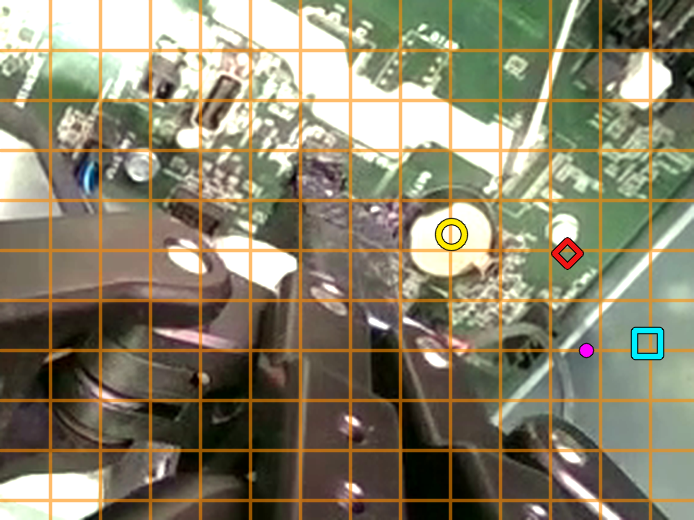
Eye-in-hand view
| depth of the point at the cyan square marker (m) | 0.22 |
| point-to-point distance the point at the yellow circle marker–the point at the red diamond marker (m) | 0.03 |
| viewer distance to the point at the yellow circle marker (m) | 0.23 |
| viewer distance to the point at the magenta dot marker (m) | 0.24 |
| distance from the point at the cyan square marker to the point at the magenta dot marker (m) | 0.02 |
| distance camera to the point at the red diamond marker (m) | 0.24 |
